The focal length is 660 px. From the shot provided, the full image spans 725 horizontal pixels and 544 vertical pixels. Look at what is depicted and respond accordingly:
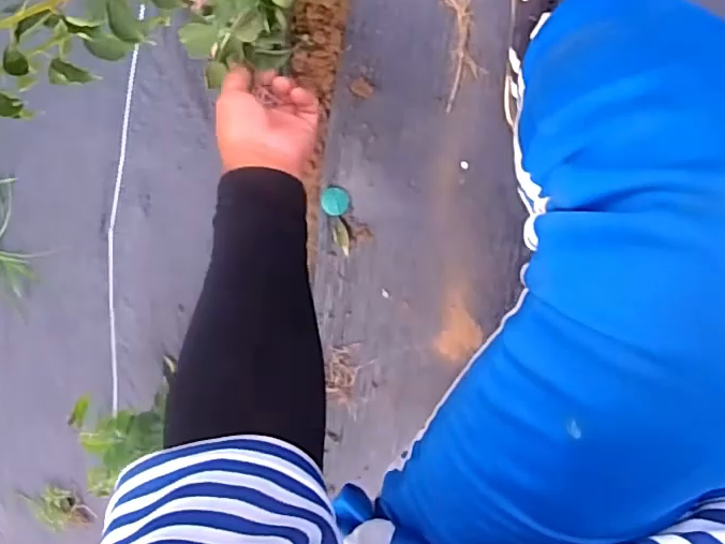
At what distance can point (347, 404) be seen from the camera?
77.8cm

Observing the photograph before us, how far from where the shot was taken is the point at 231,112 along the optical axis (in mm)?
503

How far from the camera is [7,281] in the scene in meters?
0.829

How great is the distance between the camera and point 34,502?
97.3 cm

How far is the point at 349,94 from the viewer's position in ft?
2.171

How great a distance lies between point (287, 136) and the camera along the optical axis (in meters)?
0.507

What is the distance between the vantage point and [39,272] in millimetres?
812
